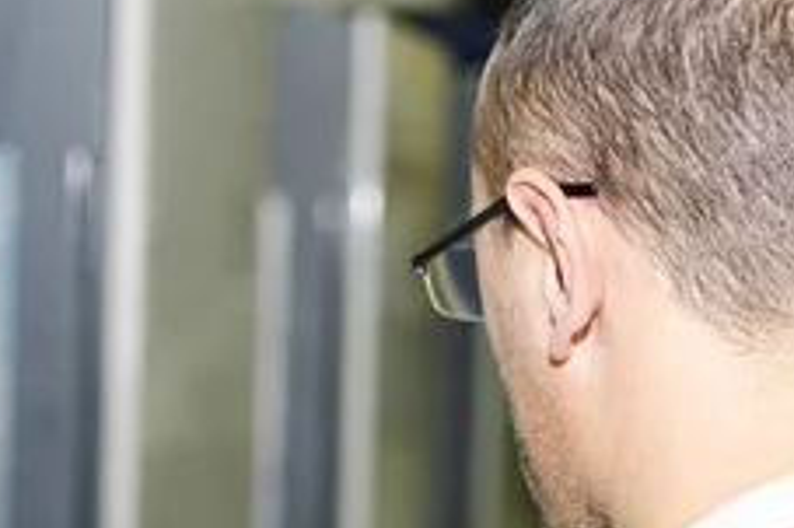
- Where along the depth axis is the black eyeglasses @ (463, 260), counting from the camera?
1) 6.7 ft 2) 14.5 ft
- 1) 6.7 ft
